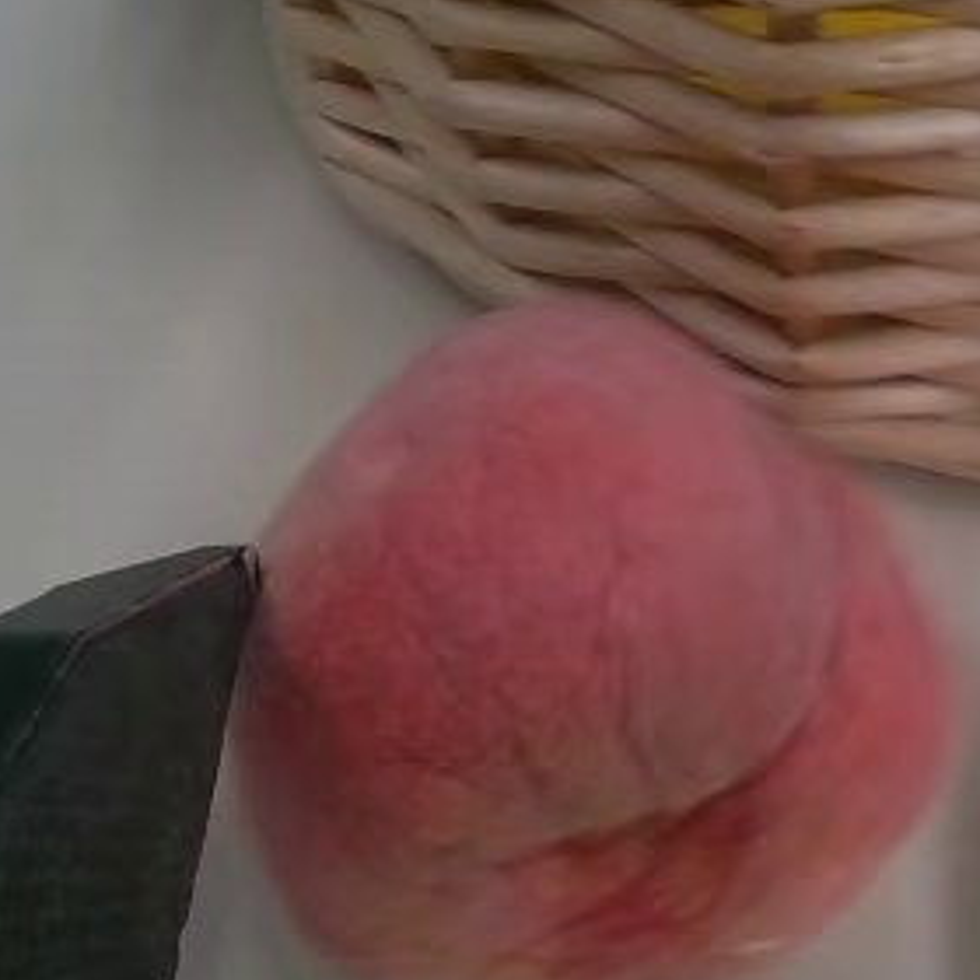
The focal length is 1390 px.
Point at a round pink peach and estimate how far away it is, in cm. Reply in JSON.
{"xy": [586, 663], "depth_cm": 9.1}
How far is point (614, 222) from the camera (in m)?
0.147
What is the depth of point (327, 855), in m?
0.097
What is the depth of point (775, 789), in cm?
10.6
